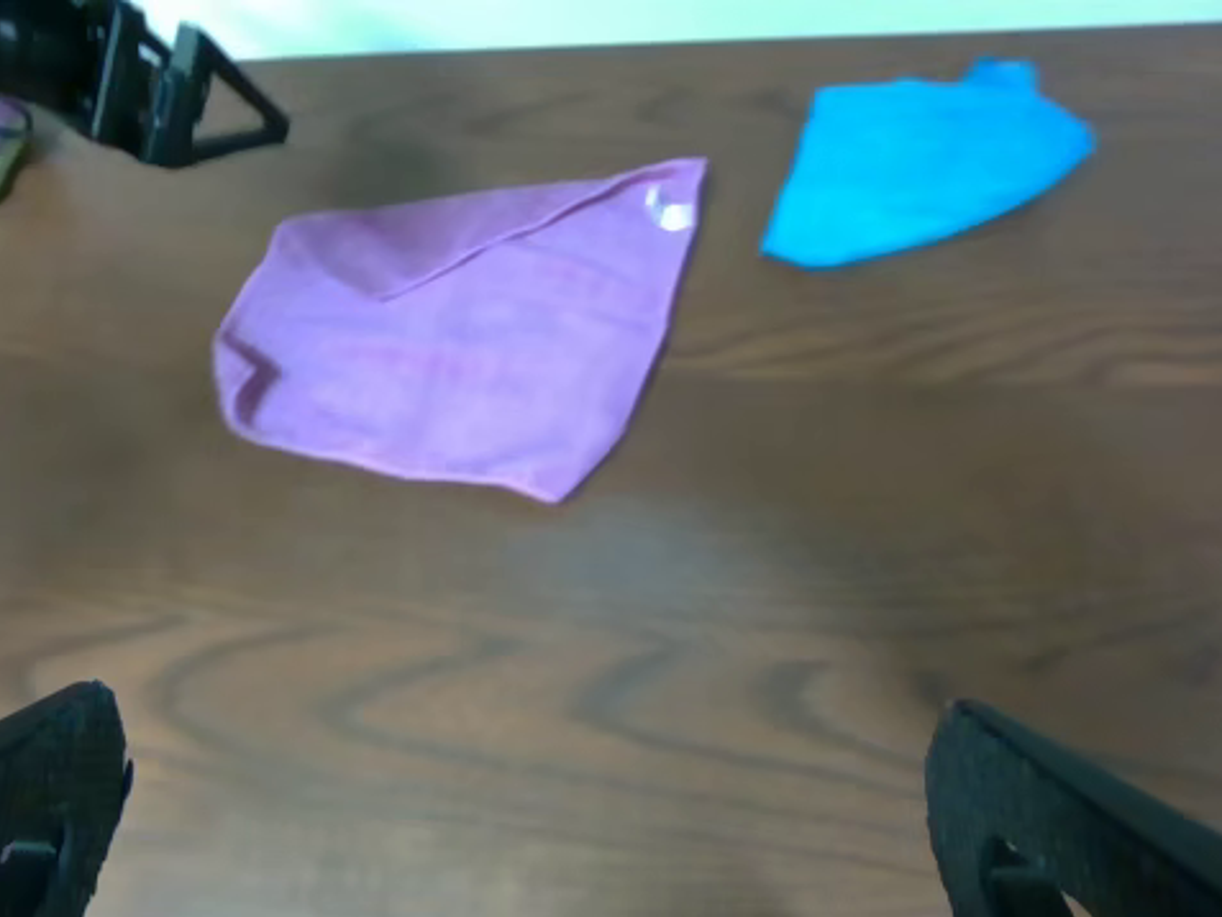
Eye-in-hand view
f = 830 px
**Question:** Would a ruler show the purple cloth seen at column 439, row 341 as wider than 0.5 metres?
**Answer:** nope

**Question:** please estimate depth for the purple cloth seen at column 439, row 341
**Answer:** 0.554 metres

